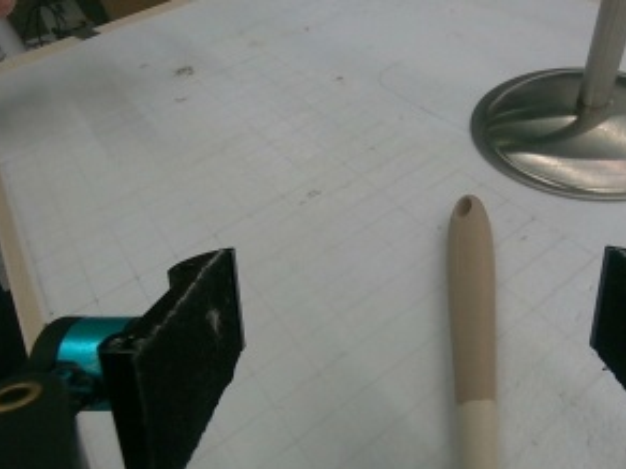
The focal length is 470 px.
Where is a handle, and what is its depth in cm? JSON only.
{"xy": [470, 253], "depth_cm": 22.0}
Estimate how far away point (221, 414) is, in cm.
19.9
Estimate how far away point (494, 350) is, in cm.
19.4
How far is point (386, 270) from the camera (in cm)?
24.2
